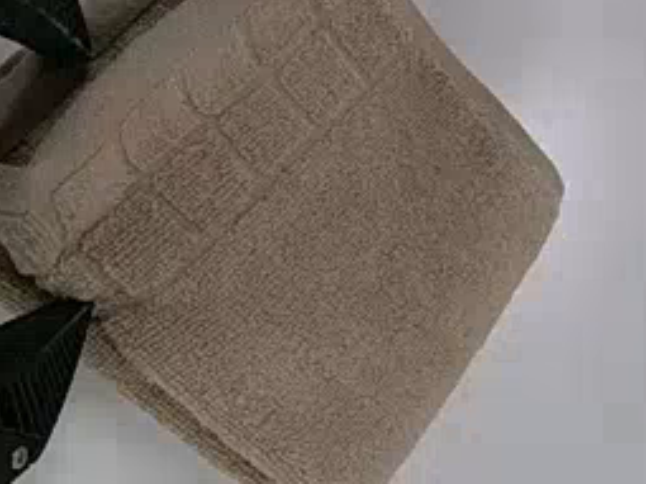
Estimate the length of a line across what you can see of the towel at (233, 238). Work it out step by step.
Physical size ≈ 18.2 cm
Edges: (92, 364), (446, 49)
Apparent size = √((446 − 92)² + (364 − 49)²) = 474 px
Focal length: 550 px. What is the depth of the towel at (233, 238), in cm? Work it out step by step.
Distance = focal length × physical size ÷ apparent size = 550 × 18.2 ÷ 474 = 21.1 cm
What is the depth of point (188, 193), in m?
0.19
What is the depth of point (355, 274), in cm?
20.8
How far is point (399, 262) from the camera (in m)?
0.22
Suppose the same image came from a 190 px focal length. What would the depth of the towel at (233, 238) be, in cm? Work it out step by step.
Distance = focal length × physical size ÷ apparent size = 190 × 18.2 ÷ 474 = 7.3 cm
